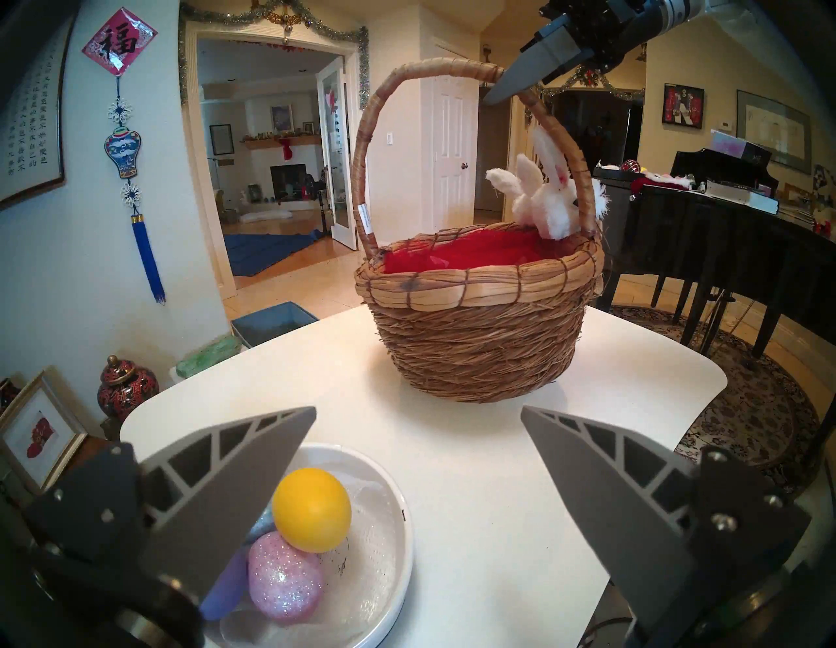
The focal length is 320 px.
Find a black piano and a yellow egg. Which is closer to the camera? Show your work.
Black piano: pixel (692, 237), depth ≈ 92.6 cm
Yellow egg: pixel (312, 505), depth ≈ 15.1 cm
Comparison: 15.1 < 92.6
Closer to the camera: yellow egg
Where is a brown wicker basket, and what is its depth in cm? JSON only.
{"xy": [489, 334], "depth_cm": 23.6}
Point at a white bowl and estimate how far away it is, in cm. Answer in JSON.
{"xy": [367, 572], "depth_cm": 17.7}
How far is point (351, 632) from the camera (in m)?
0.141
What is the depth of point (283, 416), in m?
0.096
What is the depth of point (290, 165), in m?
4.792
